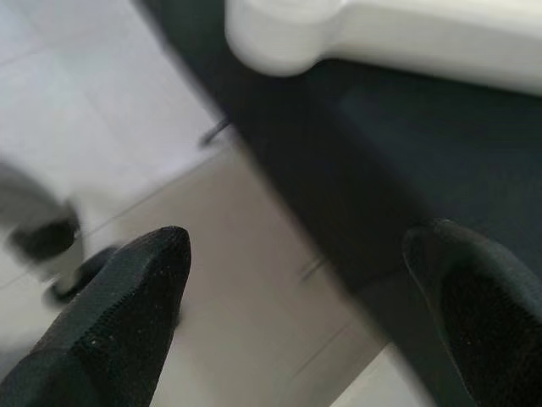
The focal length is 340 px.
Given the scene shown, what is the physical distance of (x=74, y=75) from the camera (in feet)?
2.836

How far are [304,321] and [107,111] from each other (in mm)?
713

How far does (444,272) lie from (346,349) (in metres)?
0.851

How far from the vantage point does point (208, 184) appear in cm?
85.6

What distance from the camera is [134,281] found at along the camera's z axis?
0.069 meters

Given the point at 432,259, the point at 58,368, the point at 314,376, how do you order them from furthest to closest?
the point at 314,376, the point at 432,259, the point at 58,368

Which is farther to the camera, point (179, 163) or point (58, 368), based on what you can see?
point (179, 163)

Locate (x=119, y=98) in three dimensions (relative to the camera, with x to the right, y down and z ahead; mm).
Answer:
(-381, -258, 871)

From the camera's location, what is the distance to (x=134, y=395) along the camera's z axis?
7.0 centimetres

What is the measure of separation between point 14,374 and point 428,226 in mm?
92

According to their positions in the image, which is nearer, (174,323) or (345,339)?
(174,323)

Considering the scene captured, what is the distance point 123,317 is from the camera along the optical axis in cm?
6.4

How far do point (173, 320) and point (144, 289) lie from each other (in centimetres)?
2.1

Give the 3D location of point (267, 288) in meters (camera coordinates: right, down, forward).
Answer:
(-0.006, 0.215, 0.832)

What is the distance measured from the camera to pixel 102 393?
60mm

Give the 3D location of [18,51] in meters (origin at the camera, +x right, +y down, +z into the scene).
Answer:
(-0.625, -0.370, 0.853)

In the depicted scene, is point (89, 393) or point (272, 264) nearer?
point (89, 393)

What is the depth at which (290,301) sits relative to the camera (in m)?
0.840

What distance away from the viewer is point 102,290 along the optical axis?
2.56 inches

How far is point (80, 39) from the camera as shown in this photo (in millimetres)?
897

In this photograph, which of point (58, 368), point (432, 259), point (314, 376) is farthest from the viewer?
point (314, 376)

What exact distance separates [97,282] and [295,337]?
0.828 m
